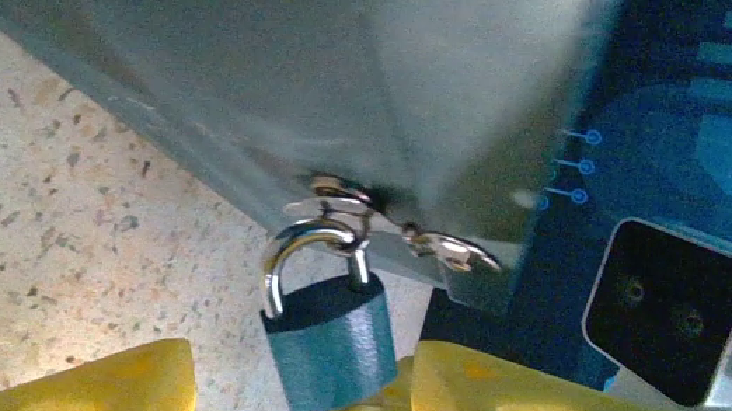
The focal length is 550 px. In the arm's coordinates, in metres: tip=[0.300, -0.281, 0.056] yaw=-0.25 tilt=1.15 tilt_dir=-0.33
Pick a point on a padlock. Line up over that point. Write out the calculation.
Padlock: at (328, 337)
Where the gripper would land: (98, 290)
Offset right in the image ≈ 0.011 m
Offset up in the image ≈ -0.002 m
Image right, in the arm's axes = (cos(yaw), sin(yaw)) = (cos(-0.25), sin(-0.25)) = (0.969, -0.247)
Image up, in the arm's axes = (-sin(yaw), cos(yaw)) = (0.247, 0.969)
Move = offset right × image right + offset up × image up = 0.011 × (0.969, -0.247) + (-0.002) × (0.247, 0.969) = (0.010, -0.005) m
Goal = tip + move = (0.300, -0.281) + (0.010, -0.005) = (0.310, -0.286) m
Distance to move = √(0.010² + (-0.005)²) = 0.011 m
Lined up before moving (within 0.02 m)? 0.011 < 0.02, so yes
